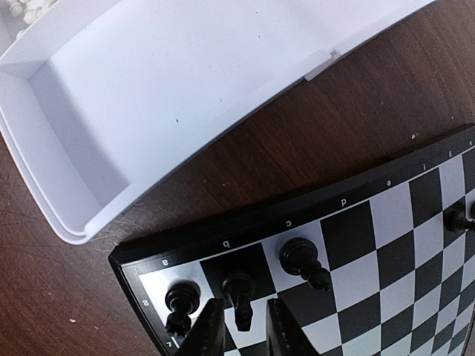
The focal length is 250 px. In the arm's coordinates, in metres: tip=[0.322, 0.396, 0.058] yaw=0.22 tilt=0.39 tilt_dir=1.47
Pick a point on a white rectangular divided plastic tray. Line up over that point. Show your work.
White rectangular divided plastic tray: at (117, 88)
Going straight down, the gripper lands at: (244, 307)
Gap right in the picture ≈ -0.060 m
Gap up in the picture ≈ 0.101 m
Picture right, in the arm's axes = (cos(yaw), sin(yaw)) = (cos(0.22), sin(0.22)) = (0.976, 0.218)
Picture up, in the arm's axes = (-sin(yaw), cos(yaw)) = (-0.218, 0.976)
Move = gap right · picture right + gap up · picture up = -0.060 · (0.976, 0.218) + 0.101 · (-0.218, 0.976) = (-0.081, 0.085) m
Target = tip + move = (0.322, 0.396) + (-0.081, 0.085) = (0.241, 0.481) m
Distance to move = √((-0.081)² + 0.085²) = 0.117 m
Lined up to begin with (within 0.02 m)? 0.117 ≥ 0.02, so no
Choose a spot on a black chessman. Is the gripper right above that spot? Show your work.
Black chessman: at (299, 252)
Going straight down, the gripper lands at: (244, 307)
Gap right in the picture ≈ 0.028 m
Gap up in the picture ≈ 0.017 m
Picture right, in the arm's axes = (cos(yaw), sin(yaw)) = (cos(0.22), sin(0.22)) = (0.976, 0.218)
Picture up, in the arm's axes = (-sin(yaw), cos(yaw)) = (-0.218, 0.976)
Move = gap right · picture right + gap up · picture up = 0.028 · (0.976, 0.218) + 0.017 · (-0.218, 0.976) = (0.024, 0.023) m
Target = tip + move = (0.322, 0.396) + (0.024, 0.023) = (0.346, 0.419) m
Distance to move = √(0.024² + 0.023²) = 0.033 m
Lined up (within 0.02 m)? 0.033 ≥ 0.02, so no
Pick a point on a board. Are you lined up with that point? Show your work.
Board: at (399, 300)
Going straight down, the gripper lands at: (244, 307)
Gap right in the picture ≈ 0.111 m
Gap up in the picture ≈ -0.036 m, ignoring height (the point only appears above the landing spot because of the viewpoint)
Picture right, in the arm's axes = (cos(yaw), sin(yaw)) = (cos(0.22), sin(0.22)) = (0.976, 0.218)
Picture up, in the arm's axes = (-sin(yaw), cos(yaw)) = (-0.218, 0.976)
Move = gap right · picture right + gap up · picture up = 0.111 · (0.976, 0.218) + (-0.036) · (-0.218, 0.976) = (0.116, -0.011) m
Target = tip + move = (0.322, 0.396) + (0.116, -0.011) = (0.438, 0.385) m
Distance to move = √(0.116² + (-0.011)²) = 0.117 m
Lined up (within 0.02 m)? 0.117 ≥ 0.02, so no
